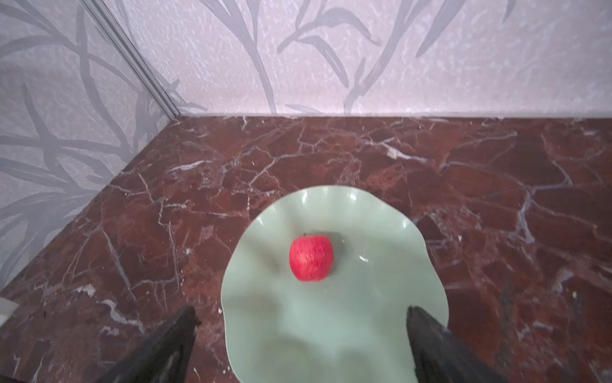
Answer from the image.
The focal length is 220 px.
Which way should I jog the tool to line it up with the small red fruit, left or right? Answer in a sentence. To center on the small red fruit, the arm must translate right.
Compute the depth of the small red fruit in camera coordinates. (in m) Answer in a sentence. The camera sees the small red fruit at a depth of 0.254 metres.
Along the approach direction, how far must the gripper still advance to reach the bowl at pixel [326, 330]? (in m) Answer in a sentence. Moving straight along its axis, the tool tip reaches the level of the bowl after 0.093 metres.
How should I move — left/right, up/down — so the gripper aims at the bowl? (in m) Answer in a sentence. The lateral and vertical move bringing the gripper in line with the bowl is 0.034 metres to the right and 0.157 metres down.
